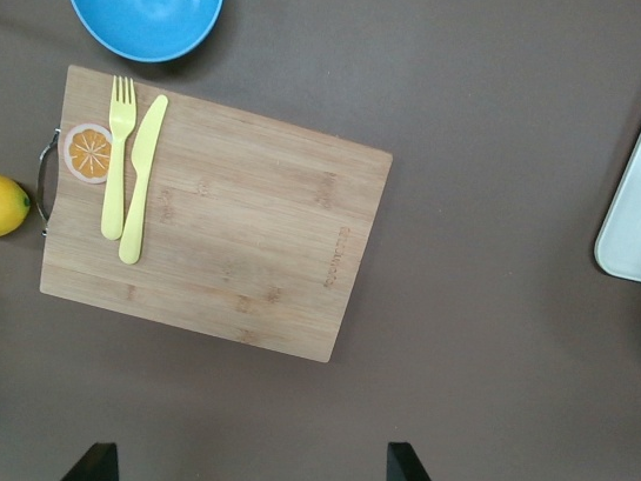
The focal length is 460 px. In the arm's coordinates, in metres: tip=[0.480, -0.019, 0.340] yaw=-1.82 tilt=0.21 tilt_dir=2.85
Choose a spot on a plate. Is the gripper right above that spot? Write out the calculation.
Plate: pixel (144, 27)
Where the gripper would land: (275, 246)
Error right in the picture ≈ -0.118 m
Error up in the picture ≈ 0.211 m
Picture right, in the arm's axes = (cos(yaw), sin(yaw)) = (cos(-1.82), sin(-1.82)) = (-0.247, -0.969)
Picture up, in the arm's axes = (-sin(yaw), cos(yaw)) = (0.969, -0.247)
Move = error right * picture right + error up * picture up = -0.118 * (-0.247, -0.969) + 0.211 * (0.969, -0.247) = (0.234, 0.062) m
New position = tip + move = (0.480, -0.019) + (0.234, 0.062) = (0.714, 0.043) m
Length of the move = sqrt(0.234^2 + 0.062^2) = 0.242 m
Lined up (within 0.02 m)? 0.242 >= 0.02, so no
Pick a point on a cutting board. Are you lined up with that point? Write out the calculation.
Cutting board: pixel (261, 209)
Where the gripper would land: (275, 246)
Error right in the picture ≈ -0.013 m
Error up in the picture ≈ 0.039 m
Picture right, in the arm's axes = (cos(yaw), sin(yaw)) = (cos(-1.82), sin(-1.82)) = (-0.247, -0.969)
Picture up, in the arm's axes = (-sin(yaw), cos(yaw)) = (0.969, -0.247)
Move = error right * picture right + error up * picture up = -0.013 * (-0.247, -0.969) + 0.039 * (0.969, -0.247) = (0.041, 0.003) m
New position = tip + move = (0.480, -0.019) + (0.041, 0.003) = (0.521, -0.016) m
Length of the move = sqrt(0.041^2 + 0.003^2) = 0.041 m
Lined up (within 0.02 m)? 0.041 >= 0.02, so no
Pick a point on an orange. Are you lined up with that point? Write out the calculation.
Orange: pixel (88, 140)
Where the gripper would land: (275, 246)
Error right in the picture ≈ -0.182 m
Error up in the picture ≈ 0.112 m
Picture right, in the arm's axes = (cos(yaw), sin(yaw)) = (cos(-1.82), sin(-1.82)) = (-0.247, -0.969)
Picture up, in the arm's axes = (-sin(yaw), cos(yaw)) = (0.969, -0.247)
Move = error right * picture right + error up * picture up = -0.182 * (-0.247, -0.969) + 0.112 * (0.969, -0.247) = (0.153, 0.149) m
New position = tip + move = (0.480, -0.019) + (0.153, 0.149) = (0.633, 0.130) m
Length of the move = sqrt(0.153^2 + 0.149^2) = 0.214 m
Lined up (within 0.02 m)? 0.214 >= 0.02, so no
